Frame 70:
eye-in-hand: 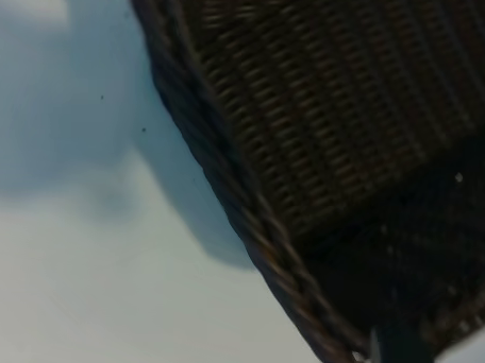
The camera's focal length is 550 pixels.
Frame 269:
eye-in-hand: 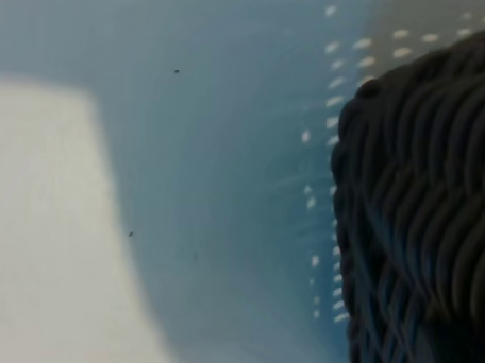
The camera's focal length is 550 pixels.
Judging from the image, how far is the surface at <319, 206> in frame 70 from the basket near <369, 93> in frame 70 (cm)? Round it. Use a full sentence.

The distance from the surface at <319, 206> in frame 70 to the basket near <369, 93> in frame 70 is 8 cm.

